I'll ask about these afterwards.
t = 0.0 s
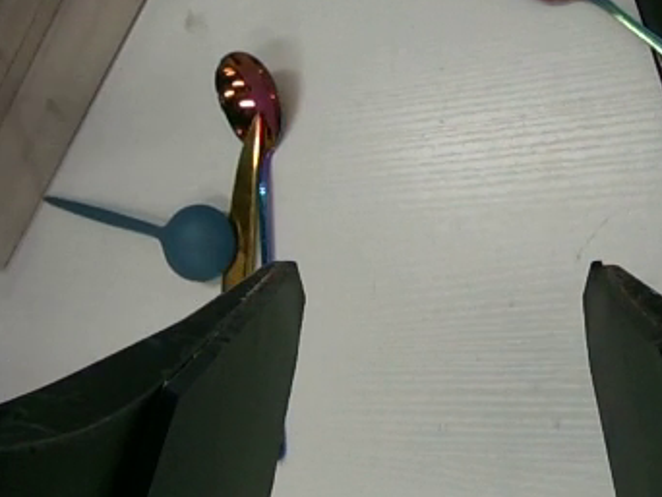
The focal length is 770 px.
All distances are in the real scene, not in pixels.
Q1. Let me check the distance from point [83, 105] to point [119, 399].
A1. 17.8 in

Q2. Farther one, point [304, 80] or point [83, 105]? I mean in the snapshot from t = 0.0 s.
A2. point [83, 105]

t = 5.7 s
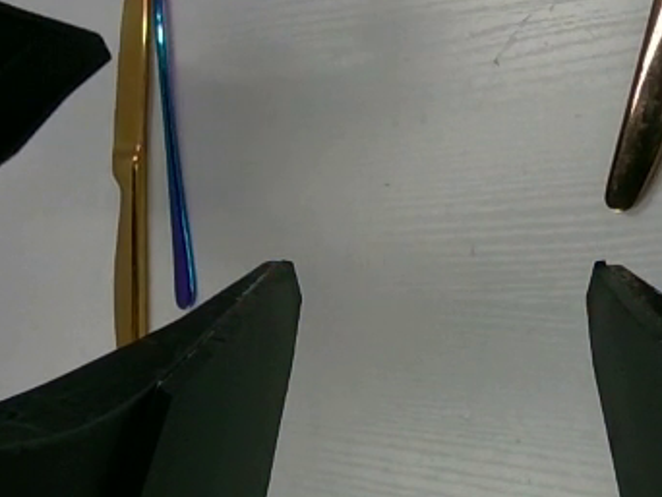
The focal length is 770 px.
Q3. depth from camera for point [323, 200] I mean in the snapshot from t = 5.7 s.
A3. 12.2 in

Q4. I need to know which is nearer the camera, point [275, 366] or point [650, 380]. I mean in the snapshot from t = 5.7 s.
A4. point [650, 380]

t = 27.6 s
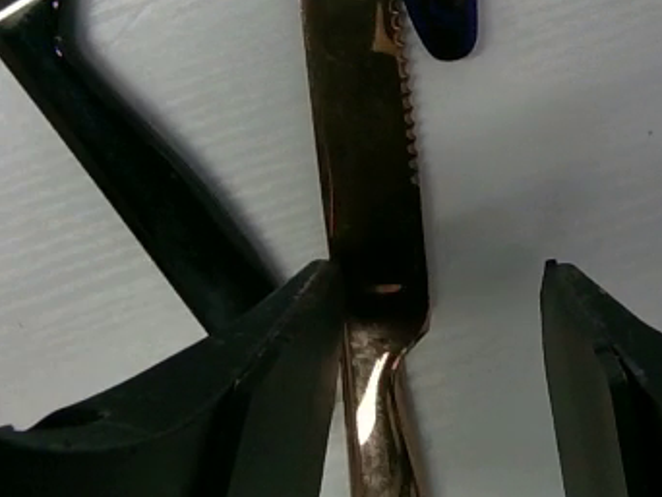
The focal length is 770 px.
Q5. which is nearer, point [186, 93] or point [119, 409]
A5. point [119, 409]

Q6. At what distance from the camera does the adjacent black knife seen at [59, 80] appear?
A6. 5.8 in

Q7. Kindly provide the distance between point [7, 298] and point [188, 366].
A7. 3.4 in

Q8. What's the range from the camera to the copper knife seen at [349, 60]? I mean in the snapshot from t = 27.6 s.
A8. 5.5 in

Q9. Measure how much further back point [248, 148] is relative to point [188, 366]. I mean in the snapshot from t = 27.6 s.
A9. 2.1 in

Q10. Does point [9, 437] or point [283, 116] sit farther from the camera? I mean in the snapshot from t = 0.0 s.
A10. point [283, 116]

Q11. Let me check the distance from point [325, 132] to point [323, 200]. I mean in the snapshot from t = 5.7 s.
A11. 1.1 in

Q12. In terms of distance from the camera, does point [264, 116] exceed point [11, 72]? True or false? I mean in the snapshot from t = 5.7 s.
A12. true

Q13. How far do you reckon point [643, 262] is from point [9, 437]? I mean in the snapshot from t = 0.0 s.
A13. 10.5 in

